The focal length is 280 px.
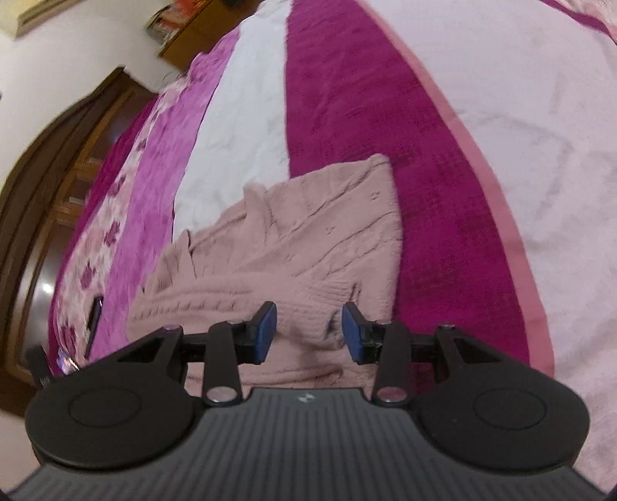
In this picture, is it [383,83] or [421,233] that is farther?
[383,83]

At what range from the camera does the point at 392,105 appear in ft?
0.835

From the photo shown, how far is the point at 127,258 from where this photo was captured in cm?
57.7

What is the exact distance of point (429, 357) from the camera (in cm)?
8.7

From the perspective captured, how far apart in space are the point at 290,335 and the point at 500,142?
203 mm

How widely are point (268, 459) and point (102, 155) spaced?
1.709m

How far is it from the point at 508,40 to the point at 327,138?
0.768 feet

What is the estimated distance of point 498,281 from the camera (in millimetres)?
138

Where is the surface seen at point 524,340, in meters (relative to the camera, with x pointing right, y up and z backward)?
(0.108, -0.049, -0.109)

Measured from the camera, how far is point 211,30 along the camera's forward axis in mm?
1763

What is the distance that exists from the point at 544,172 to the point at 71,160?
5.850 feet

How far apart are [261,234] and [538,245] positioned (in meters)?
0.250

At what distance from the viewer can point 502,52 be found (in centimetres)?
18.3

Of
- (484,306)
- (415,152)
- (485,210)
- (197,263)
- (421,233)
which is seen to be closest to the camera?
(484,306)

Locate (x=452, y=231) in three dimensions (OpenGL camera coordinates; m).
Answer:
(0.093, 0.008, -0.171)

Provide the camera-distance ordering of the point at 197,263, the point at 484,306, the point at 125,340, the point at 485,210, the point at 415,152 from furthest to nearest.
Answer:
the point at 125,340 > the point at 197,263 > the point at 415,152 > the point at 485,210 > the point at 484,306

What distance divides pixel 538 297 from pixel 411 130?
175 millimetres

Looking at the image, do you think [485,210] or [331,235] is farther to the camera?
[331,235]

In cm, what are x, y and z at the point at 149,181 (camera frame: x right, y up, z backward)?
(-45.1, 17.8, -71.5)

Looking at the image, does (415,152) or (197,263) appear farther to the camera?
(197,263)

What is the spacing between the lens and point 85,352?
1.895ft

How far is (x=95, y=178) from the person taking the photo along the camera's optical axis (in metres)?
1.148

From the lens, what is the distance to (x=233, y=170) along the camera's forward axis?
41.1cm
